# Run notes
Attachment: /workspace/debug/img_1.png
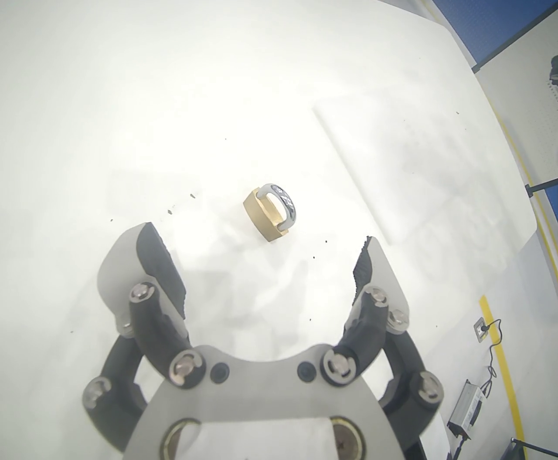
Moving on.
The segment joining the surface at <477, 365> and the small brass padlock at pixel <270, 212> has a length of 67.9 inches.
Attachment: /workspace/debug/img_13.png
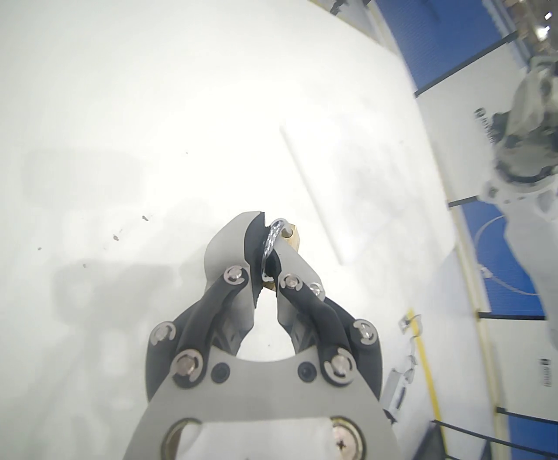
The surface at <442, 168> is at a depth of 99.9 inches.
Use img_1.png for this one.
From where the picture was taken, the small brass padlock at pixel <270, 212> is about 6.6 inches away.
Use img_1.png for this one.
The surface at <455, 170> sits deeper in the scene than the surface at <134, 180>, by 7.1 inches.
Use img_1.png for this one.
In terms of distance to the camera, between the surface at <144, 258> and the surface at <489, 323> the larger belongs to the surface at <489, 323>.
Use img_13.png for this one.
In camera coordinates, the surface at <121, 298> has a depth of 5.4 inches.
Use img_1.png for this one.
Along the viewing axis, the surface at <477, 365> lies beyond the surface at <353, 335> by 40.6 inches.
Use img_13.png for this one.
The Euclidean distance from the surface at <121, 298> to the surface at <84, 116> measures 5.2 inches.
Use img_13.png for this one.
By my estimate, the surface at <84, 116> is 5.5 inches from the camera.
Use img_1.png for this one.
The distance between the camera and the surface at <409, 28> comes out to 16.1 inches.
